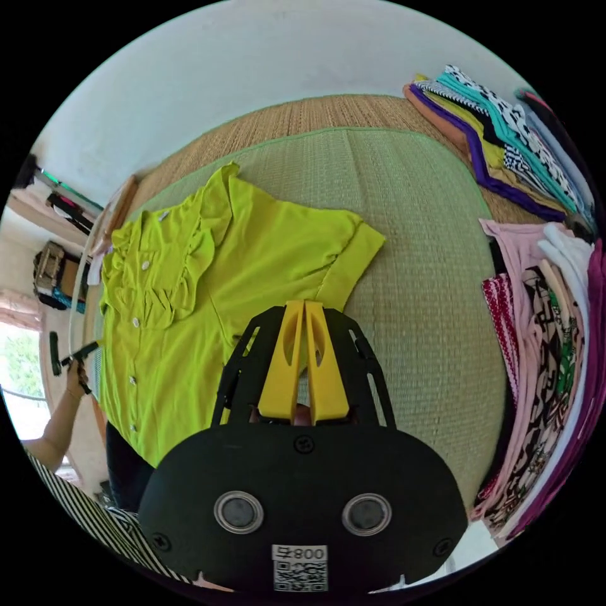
The distance between the camera and the spot at (x=259, y=220) comes out to 22cm.
From where the picture was taken, the spot at (x=271, y=373) is about 7cm away.
Of the two, the spot at (x=209, y=339) and the spot at (x=279, y=155), the farther is the spot at (x=279, y=155).
Depth-wise, of the spot at (x=390, y=194) and the spot at (x=271, y=197), the nearer is the spot at (x=390, y=194).
Looking through the camera, the spot at (x=401, y=300) is about 16cm away.
distance from the spot at (x=279, y=155) to the spot at (x=271, y=197) is roughly 12cm
